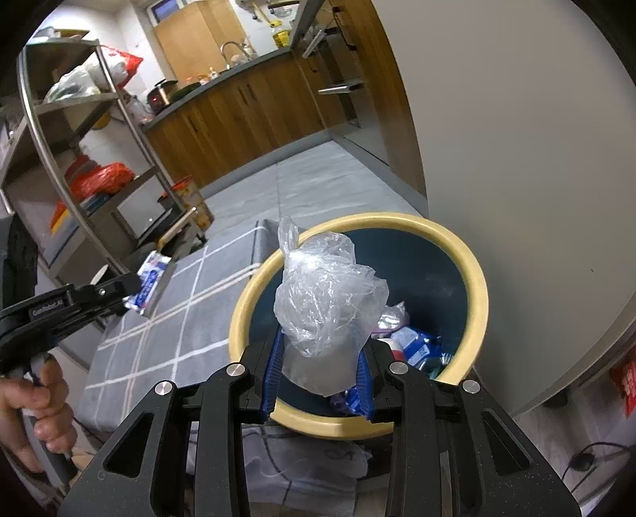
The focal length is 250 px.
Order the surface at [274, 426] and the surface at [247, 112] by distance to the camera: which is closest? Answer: the surface at [274, 426]
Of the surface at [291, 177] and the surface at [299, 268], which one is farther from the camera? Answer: the surface at [291, 177]
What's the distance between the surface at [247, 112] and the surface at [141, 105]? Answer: 0.96 meters
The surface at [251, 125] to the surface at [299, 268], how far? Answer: 1.71 meters
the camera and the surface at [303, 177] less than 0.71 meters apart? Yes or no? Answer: no
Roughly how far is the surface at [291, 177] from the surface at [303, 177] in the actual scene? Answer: 0.11 meters
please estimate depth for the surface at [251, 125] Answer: 1.47 meters
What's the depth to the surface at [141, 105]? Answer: 1.25 meters
